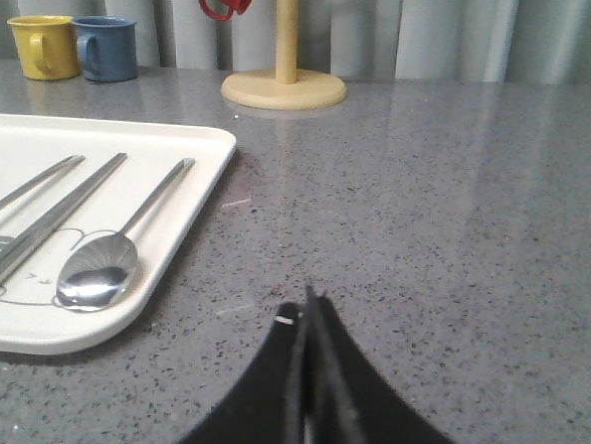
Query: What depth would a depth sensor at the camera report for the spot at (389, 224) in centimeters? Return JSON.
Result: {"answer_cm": 31.8}
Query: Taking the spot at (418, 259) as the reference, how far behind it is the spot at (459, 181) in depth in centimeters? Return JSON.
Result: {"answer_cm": 9.5}
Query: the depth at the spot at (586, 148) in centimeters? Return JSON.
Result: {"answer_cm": 44.6}
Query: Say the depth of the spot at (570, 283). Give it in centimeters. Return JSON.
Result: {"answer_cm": 26.8}
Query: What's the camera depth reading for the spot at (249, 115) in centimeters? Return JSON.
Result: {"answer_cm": 51.1}
